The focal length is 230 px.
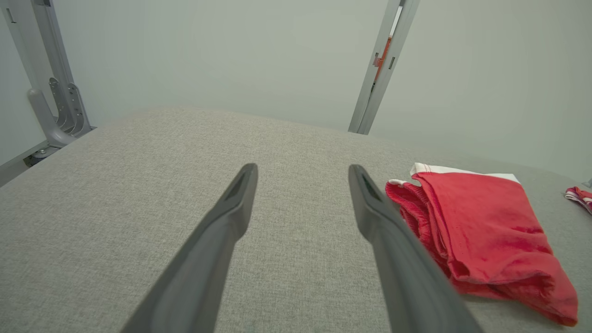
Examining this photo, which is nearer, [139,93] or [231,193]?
[231,193]

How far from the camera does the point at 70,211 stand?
209mm

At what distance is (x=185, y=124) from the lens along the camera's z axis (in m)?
0.38

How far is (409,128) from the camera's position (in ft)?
2.55

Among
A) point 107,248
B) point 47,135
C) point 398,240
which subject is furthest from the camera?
point 47,135

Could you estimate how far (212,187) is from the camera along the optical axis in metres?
0.26

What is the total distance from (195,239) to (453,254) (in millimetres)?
207

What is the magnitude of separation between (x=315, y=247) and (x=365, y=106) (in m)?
0.62

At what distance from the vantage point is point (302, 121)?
0.79 meters

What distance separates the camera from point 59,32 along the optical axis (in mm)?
663

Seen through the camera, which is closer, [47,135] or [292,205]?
[292,205]

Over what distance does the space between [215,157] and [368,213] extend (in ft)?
0.89

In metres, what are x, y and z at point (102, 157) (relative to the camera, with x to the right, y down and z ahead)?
(-0.251, 0.000, 0.282)

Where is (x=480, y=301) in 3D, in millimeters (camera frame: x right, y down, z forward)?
(171, 134, 200)

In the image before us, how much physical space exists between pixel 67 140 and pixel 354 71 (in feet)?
3.22

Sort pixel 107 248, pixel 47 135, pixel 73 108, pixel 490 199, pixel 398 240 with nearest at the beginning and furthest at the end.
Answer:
1. pixel 398 240
2. pixel 107 248
3. pixel 490 199
4. pixel 47 135
5. pixel 73 108

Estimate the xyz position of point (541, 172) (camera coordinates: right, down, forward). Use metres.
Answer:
(0.568, 0.033, 0.497)

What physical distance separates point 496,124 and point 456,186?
73.4 centimetres

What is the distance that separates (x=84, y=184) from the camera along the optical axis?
24.0 centimetres

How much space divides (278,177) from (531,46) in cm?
85.0

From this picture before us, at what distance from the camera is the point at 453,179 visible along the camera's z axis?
0.830 feet

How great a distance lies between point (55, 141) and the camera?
71.0cm

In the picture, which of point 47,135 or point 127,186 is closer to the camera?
point 127,186
